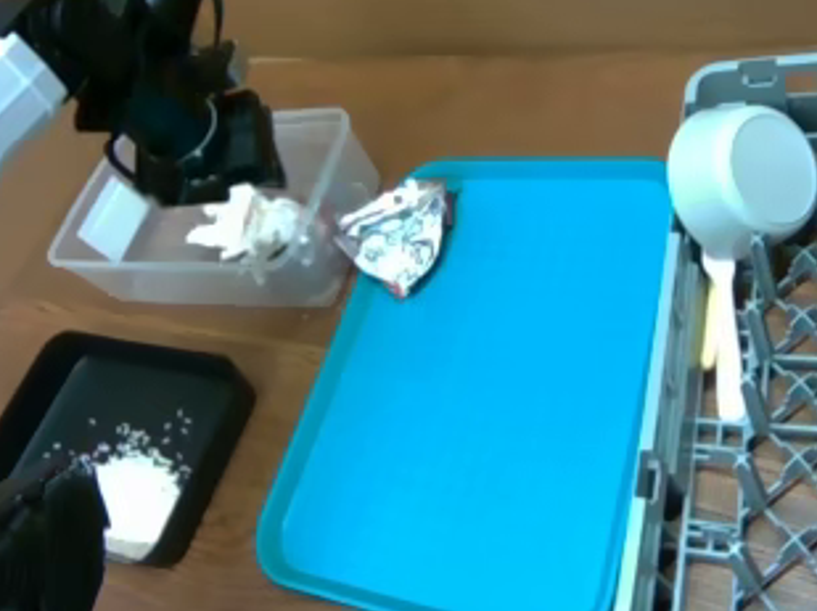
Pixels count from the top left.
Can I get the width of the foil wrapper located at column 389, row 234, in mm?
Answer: Approx. 107 mm
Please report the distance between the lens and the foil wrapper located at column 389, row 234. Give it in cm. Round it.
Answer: Approx. 81 cm
